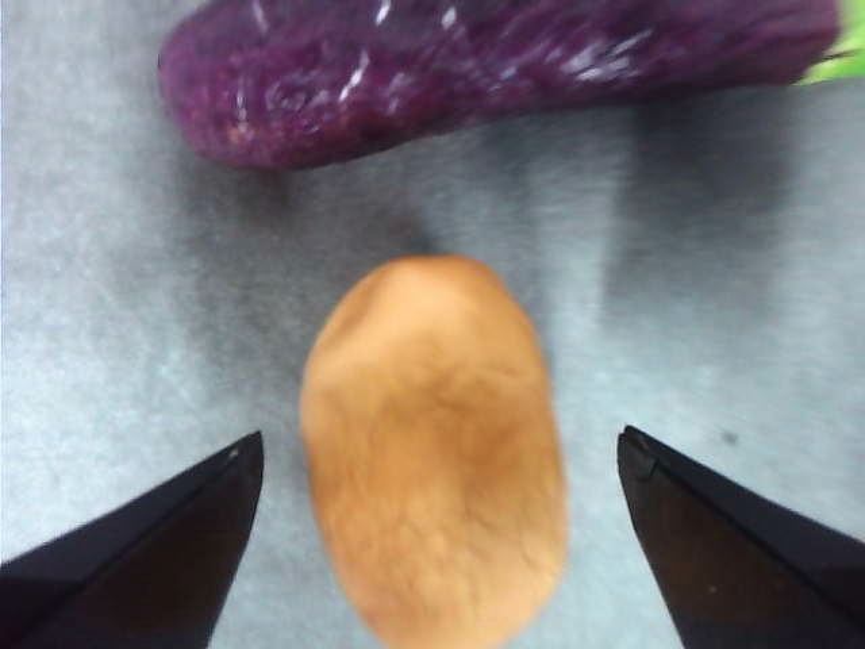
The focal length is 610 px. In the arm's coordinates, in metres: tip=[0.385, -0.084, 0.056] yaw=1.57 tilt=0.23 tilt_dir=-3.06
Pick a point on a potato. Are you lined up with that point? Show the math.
Potato: at (433, 453)
Going straight down, the gripper lands at: (442, 449)
Offset right in the picture ~ -0.002 m
Offset up in the picture ~ 0.004 m
Picture right, in the arm's axes = (cos(yaw), sin(yaw)) = (cos(1.57), sin(1.57)) = (0.001, 1.000)
Picture up, in the arm's axes = (-sin(yaw), cos(yaw)) = (-1.000, 0.001)
Move = offset right * picture right + offset up * picture up = -0.002 * (0.001, 1.000) + 0.004 * (-1.000, 0.001) = (-0.004, -0.002) m
New position = tip + move = (0.385, -0.084) + (-0.004, -0.002) = (0.381, -0.086) m
Length of the move = sqrt((-0.004)**2 + (-0.002)**2) = 0.004 m
Lined up (within 0.02 m)? 0.004 < 0.02, so yes
